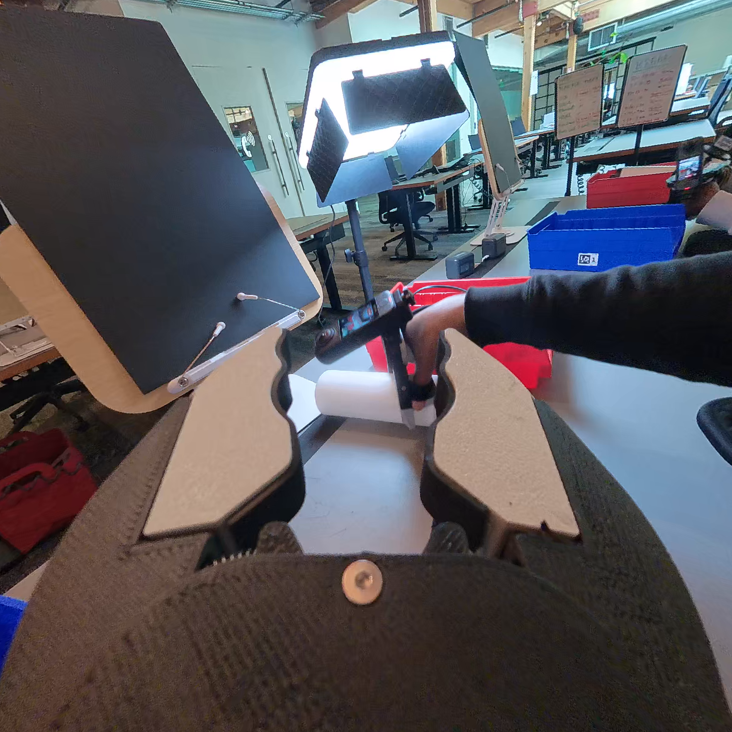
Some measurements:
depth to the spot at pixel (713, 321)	250 millimetres
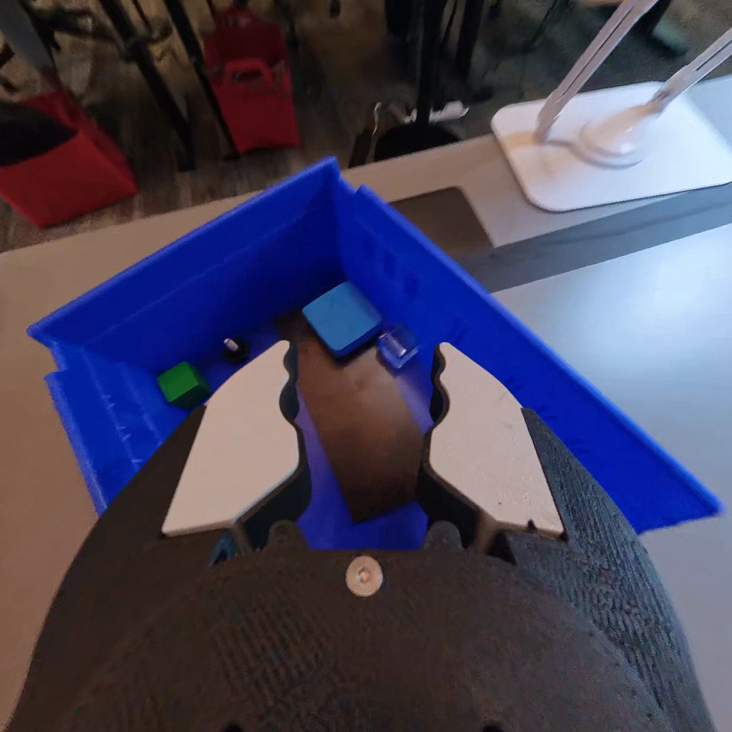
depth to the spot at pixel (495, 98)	1468 millimetres
